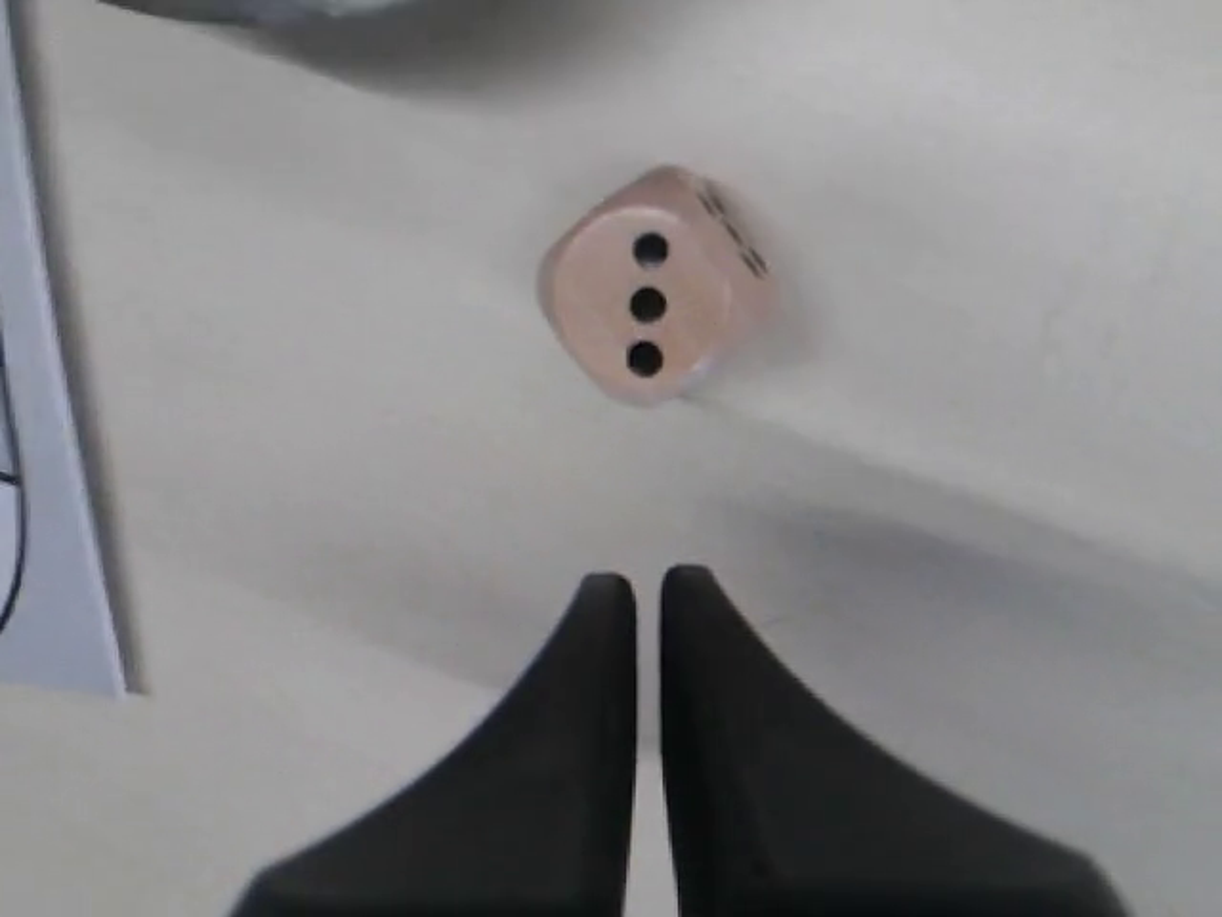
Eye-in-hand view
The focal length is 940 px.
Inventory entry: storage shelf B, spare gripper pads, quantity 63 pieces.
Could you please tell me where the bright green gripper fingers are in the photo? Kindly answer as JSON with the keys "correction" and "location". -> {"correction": "The gripper fingers are black, not bright green.", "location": "bottom of the photo, near the middle"}
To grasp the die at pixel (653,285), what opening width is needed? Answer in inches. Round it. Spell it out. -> one inch
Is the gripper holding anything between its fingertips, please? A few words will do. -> No, nothing is held.
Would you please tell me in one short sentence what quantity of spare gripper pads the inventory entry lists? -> The entry lists 63 pieces.
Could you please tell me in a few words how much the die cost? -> Sorry, the photo can't show that.
